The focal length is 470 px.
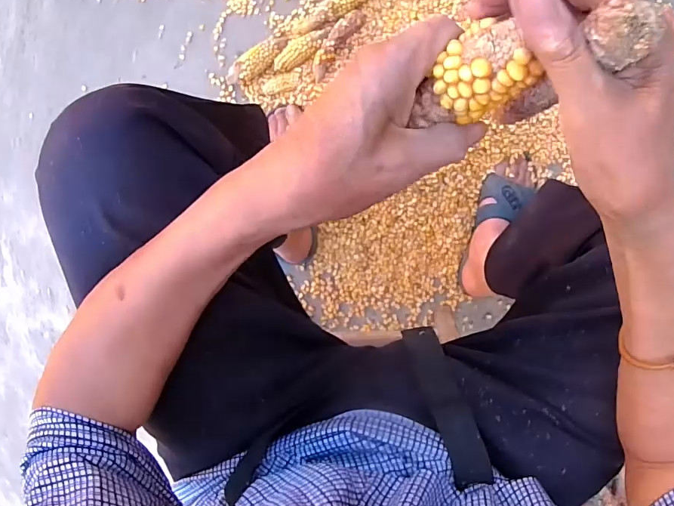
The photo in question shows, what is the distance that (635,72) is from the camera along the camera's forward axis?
146mm

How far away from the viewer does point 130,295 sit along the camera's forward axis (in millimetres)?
234

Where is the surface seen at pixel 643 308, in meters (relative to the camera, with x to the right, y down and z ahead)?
(0.164, 0.032, 0.212)

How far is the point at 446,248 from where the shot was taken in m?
0.735

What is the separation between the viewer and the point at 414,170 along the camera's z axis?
0.206m

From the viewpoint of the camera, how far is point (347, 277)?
764 mm

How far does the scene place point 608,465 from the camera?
12.65 inches

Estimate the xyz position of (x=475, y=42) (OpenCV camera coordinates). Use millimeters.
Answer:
(57, -94, 184)

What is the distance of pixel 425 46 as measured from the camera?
0.627 feet

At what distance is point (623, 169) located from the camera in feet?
0.513

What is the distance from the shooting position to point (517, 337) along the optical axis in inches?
14.87

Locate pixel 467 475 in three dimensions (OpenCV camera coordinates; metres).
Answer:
(0.093, 0.175, 0.323)
